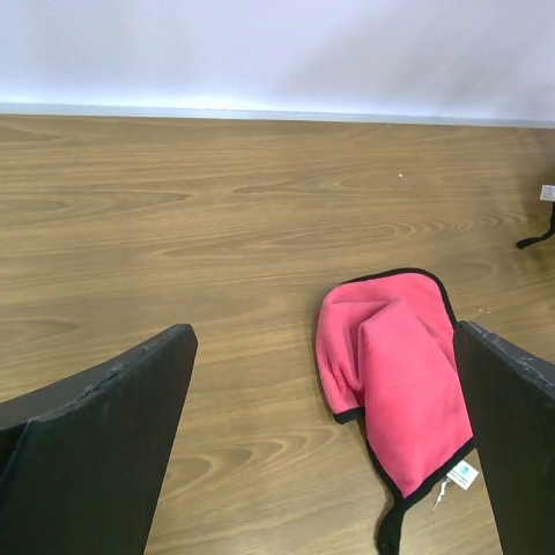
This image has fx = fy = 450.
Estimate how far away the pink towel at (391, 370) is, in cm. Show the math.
True span: about 23.2 cm
Edge pixels: (374, 275), (415, 502)
Apparent span = sqrt((415 - 374)^2 + (502 - 275)^2) = 231 px
Depth = focal length * true span / apparent span = 450 * 23.2 / 231 = 45.2 cm
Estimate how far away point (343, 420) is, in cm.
41.4
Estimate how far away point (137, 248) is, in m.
0.459
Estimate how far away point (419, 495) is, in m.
0.394
